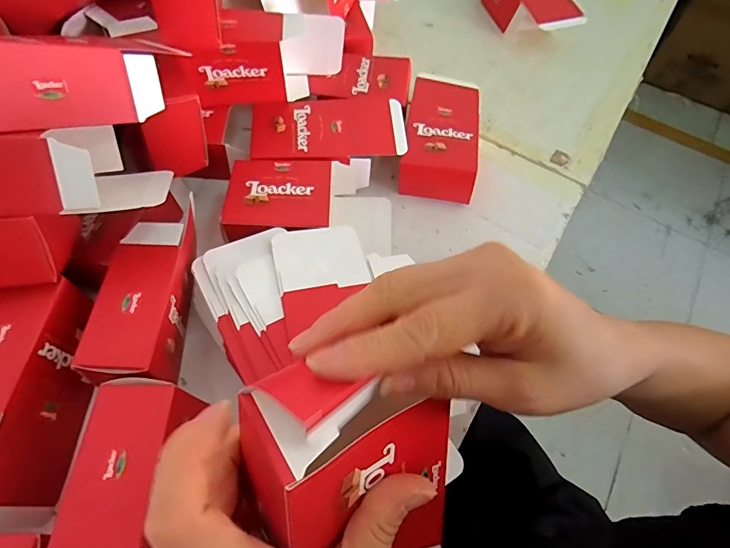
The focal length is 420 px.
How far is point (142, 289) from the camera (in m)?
0.318
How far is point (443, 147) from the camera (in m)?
0.469
